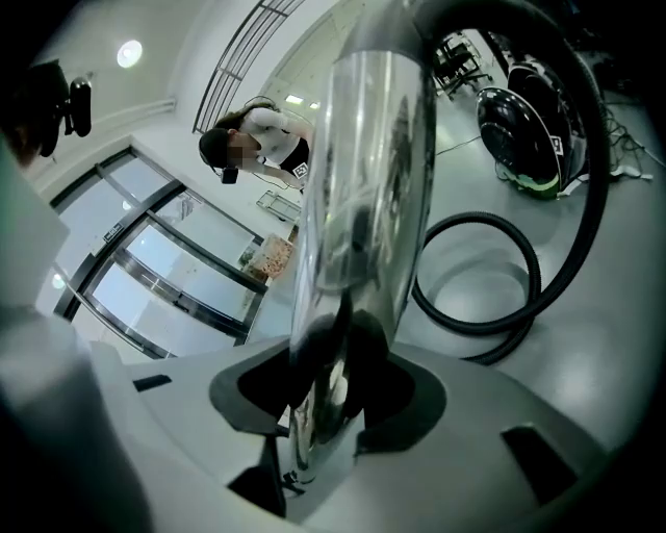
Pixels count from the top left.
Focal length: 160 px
* **less depth (the surface at (437, 330) vs the surface at (273, 225)):** The surface at (437, 330).
* **depth reading for the surface at (282, 253):** 2.77 m.
* **camera proximity the surface at (275, 211) vs the surface at (221, 261):** The surface at (221, 261).
* **the surface at (250, 279) distance to camera:** 2.60 m.
* **the surface at (215, 177) z distance from camera:** 2.61 m.
* **Euclidean the surface at (275, 211)–the surface at (273, 225):** 0.32 m.
* **spatial distance the surface at (215, 177) to the surface at (437, 330):** 3.97 m.
